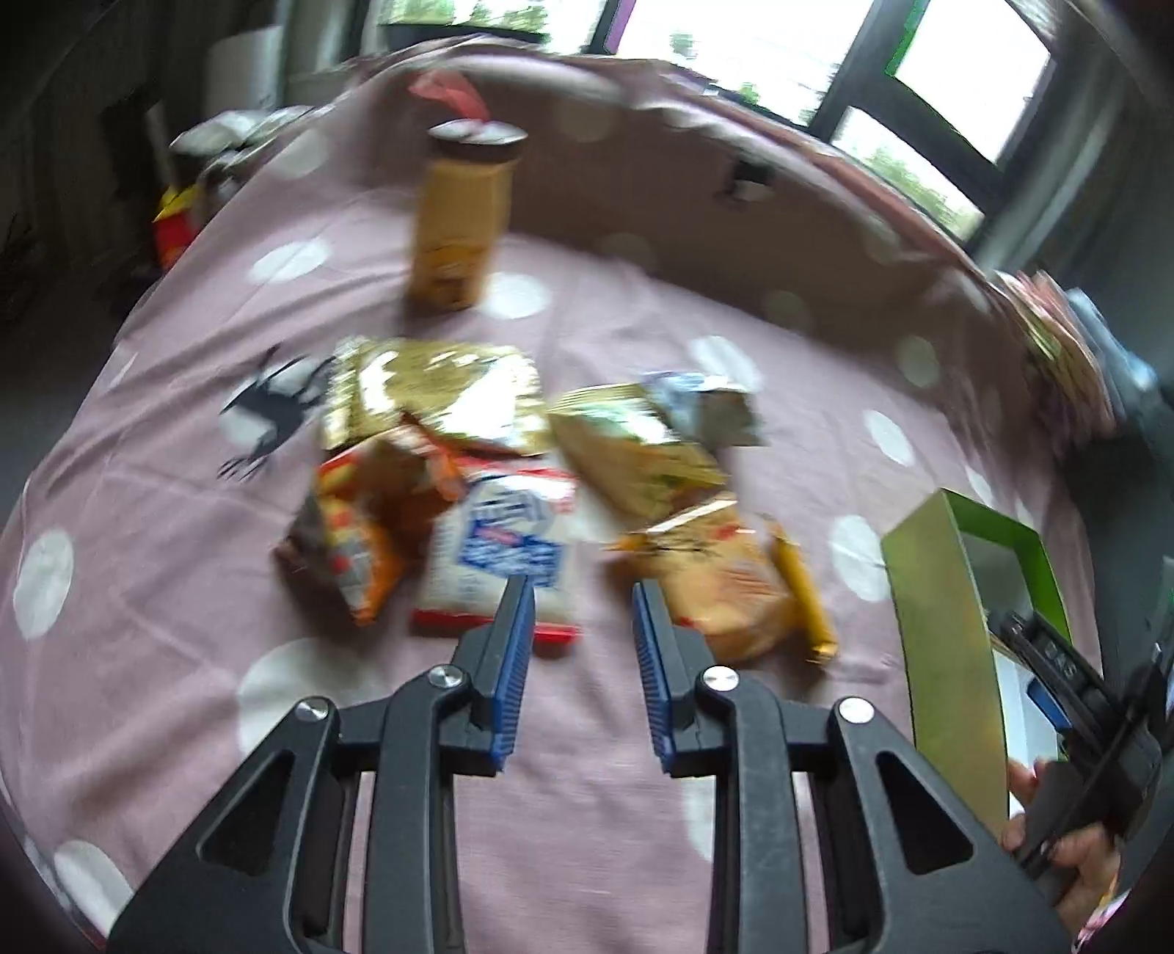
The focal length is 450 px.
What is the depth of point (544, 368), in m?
0.292
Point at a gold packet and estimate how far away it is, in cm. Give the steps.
Pixel: (621, 445)
Opposite edges: (596, 487), (663, 420)
Apparent span = √((663 - 596)² + (487 - 420)²) = 95 px
Physical span ≈ 5.2 cm
Distance from the camera = focal length × physical span / apparent span = 450 × 5.2 / 95 = 24.6 cm
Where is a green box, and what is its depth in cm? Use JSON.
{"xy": [960, 561], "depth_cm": 19.7}
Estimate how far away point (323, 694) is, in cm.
14.4
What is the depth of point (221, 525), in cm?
16.5
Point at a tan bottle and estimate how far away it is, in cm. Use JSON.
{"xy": [462, 216], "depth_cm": 25.4}
